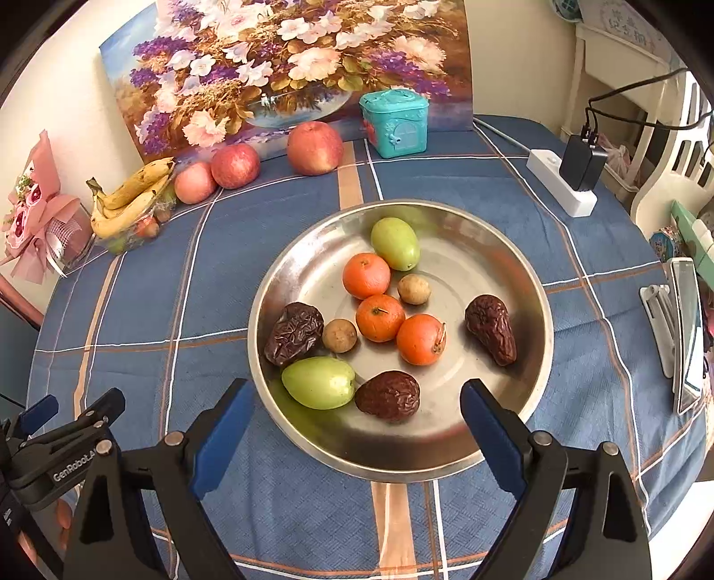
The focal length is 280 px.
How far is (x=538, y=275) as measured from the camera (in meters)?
0.217

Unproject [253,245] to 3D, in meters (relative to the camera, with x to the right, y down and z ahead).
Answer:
(-0.114, -0.068, 0.286)

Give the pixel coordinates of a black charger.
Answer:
[576,174]

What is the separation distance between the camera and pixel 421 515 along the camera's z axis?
0.475 feet

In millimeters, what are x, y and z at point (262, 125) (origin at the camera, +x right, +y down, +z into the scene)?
(-147, -286, 344)

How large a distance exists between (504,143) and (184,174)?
1.659ft

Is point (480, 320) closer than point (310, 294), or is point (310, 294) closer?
point (480, 320)

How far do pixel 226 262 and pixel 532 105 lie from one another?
0.622 meters

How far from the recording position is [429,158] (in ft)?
1.063

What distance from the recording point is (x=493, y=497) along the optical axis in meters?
0.141

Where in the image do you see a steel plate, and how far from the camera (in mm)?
[469,241], 229 mm

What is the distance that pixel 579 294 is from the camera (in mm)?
200

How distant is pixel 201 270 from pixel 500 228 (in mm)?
334

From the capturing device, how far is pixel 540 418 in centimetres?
16.0

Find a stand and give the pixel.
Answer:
[659, 321]

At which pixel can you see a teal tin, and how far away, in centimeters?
[395, 123], 28.9 centimeters

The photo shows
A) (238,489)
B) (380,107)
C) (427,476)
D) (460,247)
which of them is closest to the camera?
(427,476)

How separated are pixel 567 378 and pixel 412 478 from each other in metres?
0.151

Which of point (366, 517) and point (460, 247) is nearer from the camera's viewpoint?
point (366, 517)

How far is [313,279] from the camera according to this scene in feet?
0.813

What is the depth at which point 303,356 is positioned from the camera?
213 mm
